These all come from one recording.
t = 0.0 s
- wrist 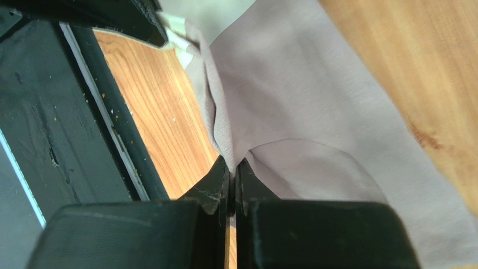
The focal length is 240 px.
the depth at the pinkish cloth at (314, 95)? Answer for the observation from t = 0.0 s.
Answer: 6.7 inches
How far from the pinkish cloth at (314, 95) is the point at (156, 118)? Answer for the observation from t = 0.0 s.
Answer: 5.2 inches
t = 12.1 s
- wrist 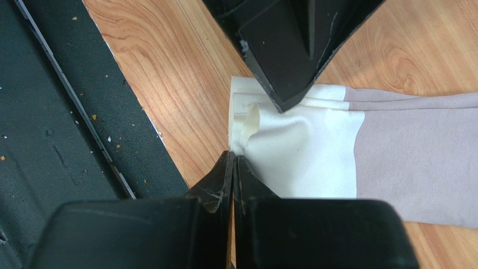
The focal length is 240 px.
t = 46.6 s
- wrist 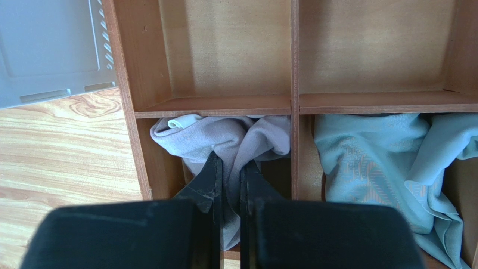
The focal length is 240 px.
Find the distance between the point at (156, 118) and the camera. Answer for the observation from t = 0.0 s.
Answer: 8.3 inches
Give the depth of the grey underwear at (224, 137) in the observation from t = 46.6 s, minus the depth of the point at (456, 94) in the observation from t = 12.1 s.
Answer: -1.8 inches
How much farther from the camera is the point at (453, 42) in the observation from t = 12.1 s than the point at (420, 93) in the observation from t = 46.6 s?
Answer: 1.7 inches
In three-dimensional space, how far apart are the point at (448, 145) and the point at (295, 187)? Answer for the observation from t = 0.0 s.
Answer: 4.0 inches
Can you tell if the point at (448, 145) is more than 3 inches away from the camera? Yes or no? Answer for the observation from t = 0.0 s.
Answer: Yes
